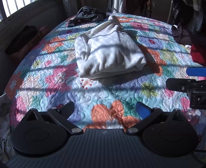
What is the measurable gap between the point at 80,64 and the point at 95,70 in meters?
0.083

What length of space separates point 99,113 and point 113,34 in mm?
309

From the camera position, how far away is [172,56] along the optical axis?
1.401 ft

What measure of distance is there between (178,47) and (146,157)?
27.65 inches

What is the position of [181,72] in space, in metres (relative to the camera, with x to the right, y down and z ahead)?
(0.379, -0.035, 0.359)

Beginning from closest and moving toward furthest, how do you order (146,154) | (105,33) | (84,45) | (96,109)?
(146,154) → (96,109) → (84,45) → (105,33)

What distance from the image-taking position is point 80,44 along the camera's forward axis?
0.377 m

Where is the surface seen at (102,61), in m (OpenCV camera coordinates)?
(-0.005, -0.059, 0.303)

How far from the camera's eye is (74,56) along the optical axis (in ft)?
1.464

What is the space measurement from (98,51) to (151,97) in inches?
9.69

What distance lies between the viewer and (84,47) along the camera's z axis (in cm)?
36.6

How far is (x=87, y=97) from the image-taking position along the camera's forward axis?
325 millimetres

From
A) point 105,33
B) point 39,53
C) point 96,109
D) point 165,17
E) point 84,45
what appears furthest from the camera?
point 165,17

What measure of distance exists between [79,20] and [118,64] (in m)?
0.633

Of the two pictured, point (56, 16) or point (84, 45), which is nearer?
point (84, 45)

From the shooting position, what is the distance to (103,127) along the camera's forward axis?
0.264m

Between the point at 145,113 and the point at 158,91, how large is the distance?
0.258 m

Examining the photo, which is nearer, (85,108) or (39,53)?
(85,108)

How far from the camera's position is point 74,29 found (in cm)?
63.3

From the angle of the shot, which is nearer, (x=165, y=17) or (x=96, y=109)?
(x=96, y=109)

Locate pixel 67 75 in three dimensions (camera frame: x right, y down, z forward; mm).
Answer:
(-149, -19, 378)

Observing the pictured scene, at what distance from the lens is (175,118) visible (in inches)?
2.59

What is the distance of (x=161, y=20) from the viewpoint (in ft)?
3.171
